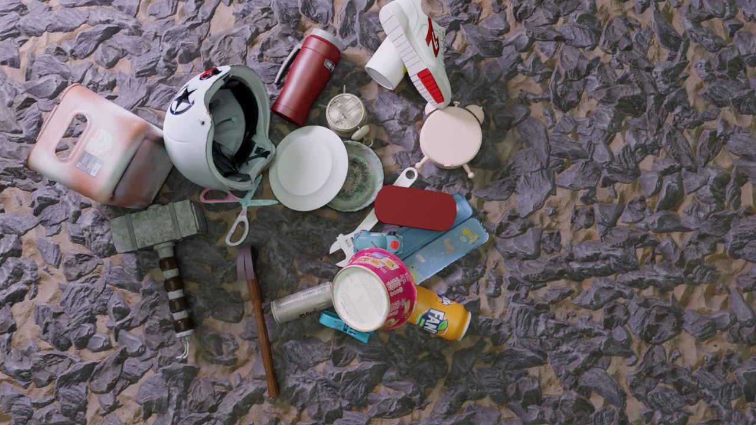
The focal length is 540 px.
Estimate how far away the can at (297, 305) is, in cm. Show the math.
Edges: (272, 314), (332, 293)
True span across the line of sight ≈ 13.5 cm
Span in pixels = √((332 − 272)² + (314 − 293)²) = 64 px
Depth = focal length × true span ÷ span in pixels = 540 × 13.5 ÷ 64 = 113.9 cm
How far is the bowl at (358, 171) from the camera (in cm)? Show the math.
Edges: (361, 143), (342, 212)
True span across the line of sight ≈ 15.6 cm
Span in pixels = √((361 − 342)² + (212 − 143)²) = 72 px
Depth = focal length × true span ÷ span in pixels = 540 × 15.6 ÷ 72 = 117.0 cm
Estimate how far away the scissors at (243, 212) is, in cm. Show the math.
Edges: (228, 233), (279, 202)
True span across the line of sight ≈ 13.0 cm
Span in pixels = √((279 − 228)² + (233 − 202)²) = 60 px
Depth = focal length × true span ÷ span in pixels = 540 × 13.0 ÷ 60 = 117.0 cm
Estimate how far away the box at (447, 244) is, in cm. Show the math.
Edges: (397, 256), (472, 209)
True span across the line of sight ≈ 19.3 cm
Span in pixels = √((472 − 397)² + (256 − 209)²) = 89 px
Depth = focal length × true span ÷ span in pixels = 540 × 19.3 ÷ 89 = 117.1 cm
